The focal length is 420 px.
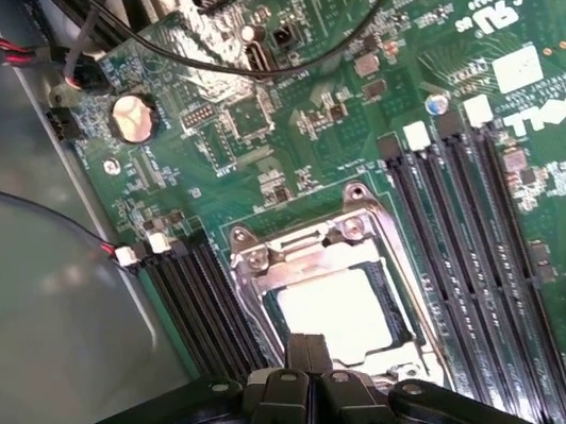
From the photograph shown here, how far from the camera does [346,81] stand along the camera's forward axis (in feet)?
0.536

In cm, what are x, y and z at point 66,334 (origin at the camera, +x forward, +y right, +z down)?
(16.8, -9.0, 5.1)

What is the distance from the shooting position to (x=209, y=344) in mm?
209

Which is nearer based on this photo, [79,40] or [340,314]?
[79,40]

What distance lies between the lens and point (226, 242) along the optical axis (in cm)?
19.6

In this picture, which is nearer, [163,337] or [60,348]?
[60,348]

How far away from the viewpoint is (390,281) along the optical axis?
0.573 ft

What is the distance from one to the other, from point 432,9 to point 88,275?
0.178 metres

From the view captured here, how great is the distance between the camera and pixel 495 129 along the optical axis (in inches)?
6.08

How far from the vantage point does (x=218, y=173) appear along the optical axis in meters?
0.187

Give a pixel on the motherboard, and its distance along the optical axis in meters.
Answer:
(337, 113), 0.167 meters

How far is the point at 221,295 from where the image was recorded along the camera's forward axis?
0.657 ft

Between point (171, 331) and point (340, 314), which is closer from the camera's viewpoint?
point (340, 314)

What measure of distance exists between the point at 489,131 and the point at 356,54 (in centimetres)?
5.6

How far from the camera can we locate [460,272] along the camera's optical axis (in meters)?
0.168

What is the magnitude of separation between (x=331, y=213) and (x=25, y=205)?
128 millimetres

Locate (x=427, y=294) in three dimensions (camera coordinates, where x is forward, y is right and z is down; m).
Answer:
(0.175, 0.060, 0.035)

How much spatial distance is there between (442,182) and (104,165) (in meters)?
0.151
